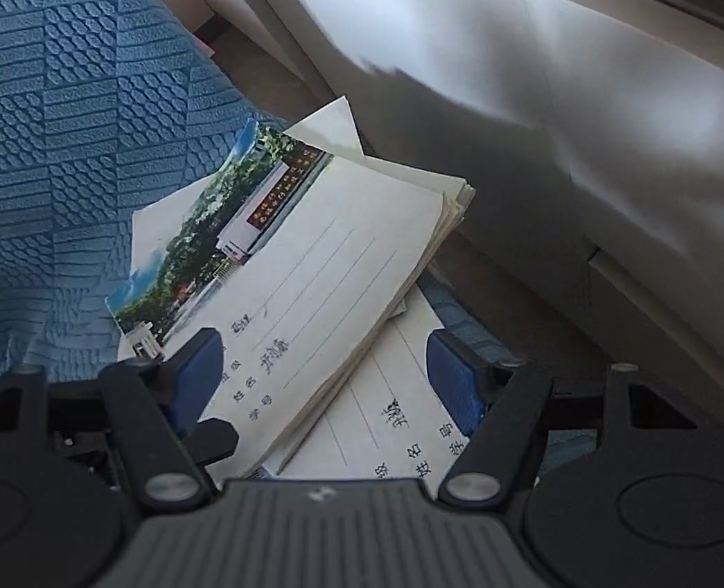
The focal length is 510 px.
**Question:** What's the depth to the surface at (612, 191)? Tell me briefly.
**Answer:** Roughly 23.6 centimetres.

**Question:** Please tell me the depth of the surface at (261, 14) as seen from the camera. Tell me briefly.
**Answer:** 45.7 centimetres or so.

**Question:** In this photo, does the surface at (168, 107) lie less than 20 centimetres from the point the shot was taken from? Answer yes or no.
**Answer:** No.

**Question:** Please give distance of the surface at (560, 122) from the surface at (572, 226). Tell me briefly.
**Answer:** Close to 10.5 centimetres.

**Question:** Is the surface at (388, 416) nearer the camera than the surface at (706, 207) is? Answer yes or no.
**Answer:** No.

